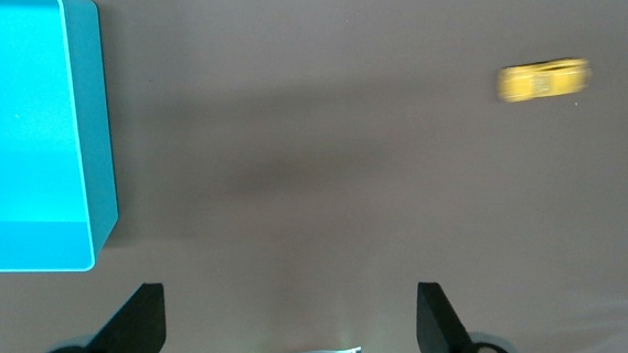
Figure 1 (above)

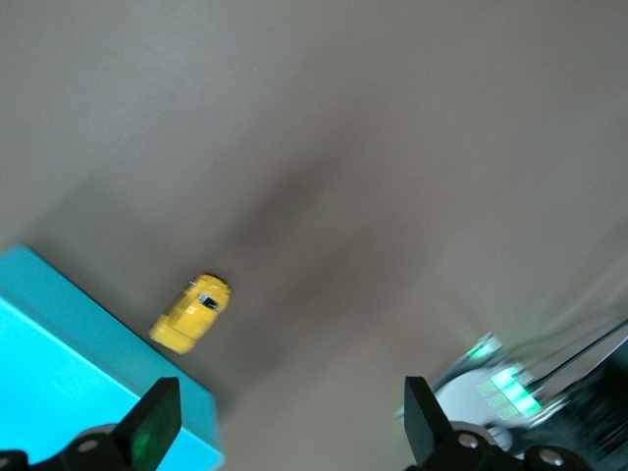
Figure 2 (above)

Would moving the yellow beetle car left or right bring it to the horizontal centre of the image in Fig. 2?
right

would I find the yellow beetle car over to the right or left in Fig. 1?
right

